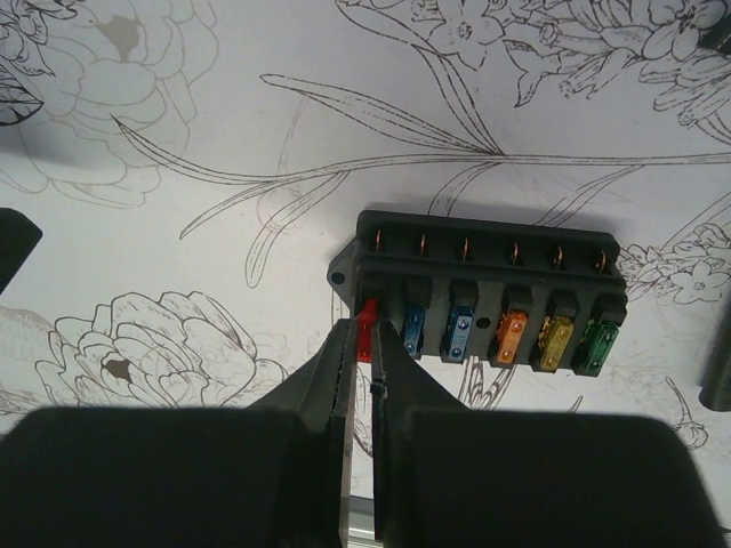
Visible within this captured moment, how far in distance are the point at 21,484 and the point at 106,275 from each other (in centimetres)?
18.4

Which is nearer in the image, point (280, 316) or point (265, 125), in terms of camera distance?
point (265, 125)

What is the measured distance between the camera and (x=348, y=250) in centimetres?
17.1

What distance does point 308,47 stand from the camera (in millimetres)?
138

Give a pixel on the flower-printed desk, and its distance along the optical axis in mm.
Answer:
[173, 137], 157 mm

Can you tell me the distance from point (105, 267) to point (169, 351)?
4.9 centimetres

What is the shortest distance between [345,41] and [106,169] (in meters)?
0.100

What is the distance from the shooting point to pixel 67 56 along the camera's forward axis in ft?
0.476

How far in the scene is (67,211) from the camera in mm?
176

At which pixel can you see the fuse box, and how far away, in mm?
(486, 291), 150 mm

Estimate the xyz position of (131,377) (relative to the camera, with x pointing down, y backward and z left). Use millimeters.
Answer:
(51, -225, 120)

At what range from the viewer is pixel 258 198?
0.167 m

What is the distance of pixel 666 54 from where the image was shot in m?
0.131

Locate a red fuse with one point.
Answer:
[366,329]

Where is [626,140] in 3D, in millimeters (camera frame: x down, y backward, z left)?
(-44, -146, -84)

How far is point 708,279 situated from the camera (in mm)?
170

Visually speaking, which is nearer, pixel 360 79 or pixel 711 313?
pixel 360 79

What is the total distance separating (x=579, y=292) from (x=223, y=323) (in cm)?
14.6

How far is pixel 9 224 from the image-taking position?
5.46 inches

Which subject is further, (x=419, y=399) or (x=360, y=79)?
(x=360, y=79)
